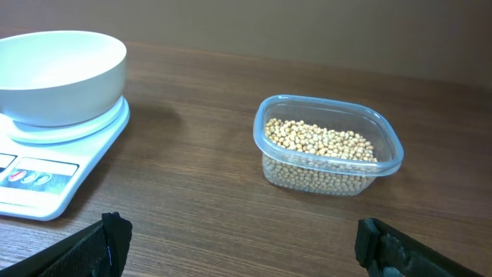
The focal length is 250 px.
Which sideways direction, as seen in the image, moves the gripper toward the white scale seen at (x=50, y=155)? left
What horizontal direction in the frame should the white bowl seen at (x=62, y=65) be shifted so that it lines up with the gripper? right
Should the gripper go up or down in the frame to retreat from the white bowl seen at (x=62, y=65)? down
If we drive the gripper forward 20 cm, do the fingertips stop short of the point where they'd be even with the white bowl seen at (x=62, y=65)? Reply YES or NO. YES
